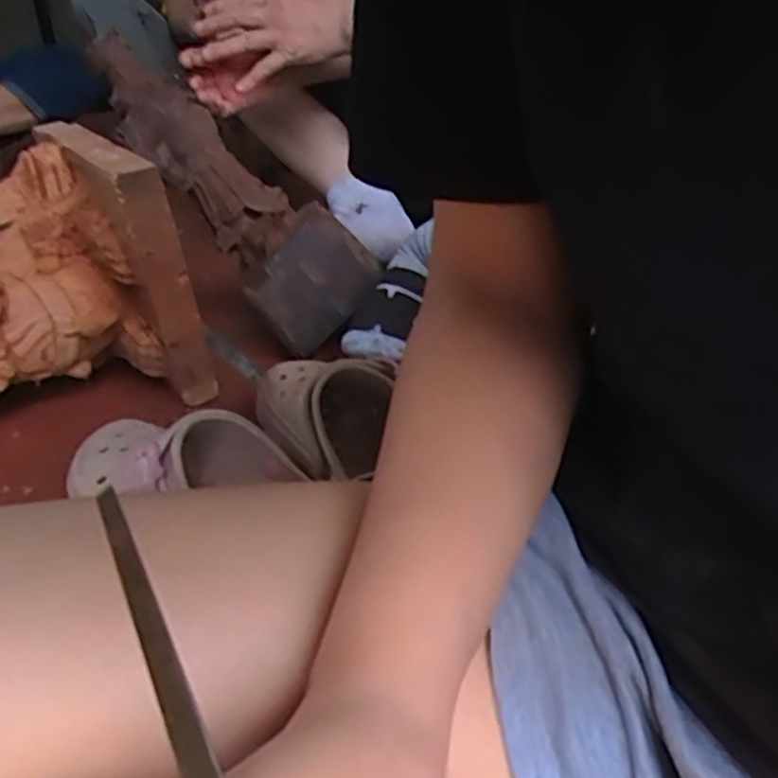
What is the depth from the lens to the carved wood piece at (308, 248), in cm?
75.7
